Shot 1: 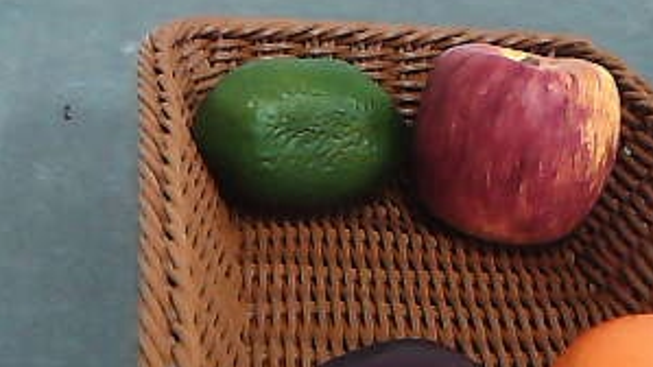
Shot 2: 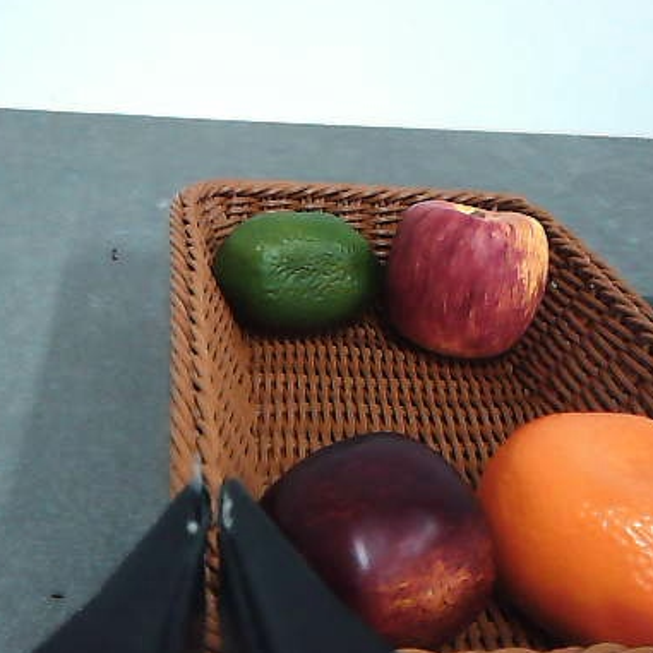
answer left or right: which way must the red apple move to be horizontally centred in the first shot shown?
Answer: left
